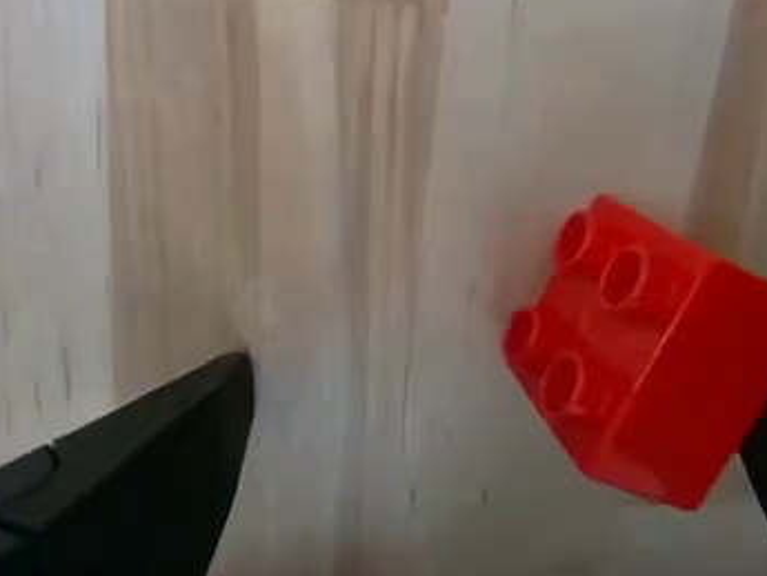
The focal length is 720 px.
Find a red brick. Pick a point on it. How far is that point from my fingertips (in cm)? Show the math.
Where the fingertips would meet: at (495, 383), depth: about 11.0 cm
Red brick: at (656, 379), depth: about 8.0 cm
Forward = object depth - fingertip depth = 8.0 - 11.0 = -3.0 cm
Right of the fingertips: about 1.5 cm
Down from the fingertips: about -0.6 cm
Distance = sqrt(forward^2 + right^2 + down^2) = sqrt((-3.0)^2 + 1.5^2 + (-0.6)^2) = 3.4 cm
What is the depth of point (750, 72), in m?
0.103
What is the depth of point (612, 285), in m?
0.089
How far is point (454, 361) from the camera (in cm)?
10.8
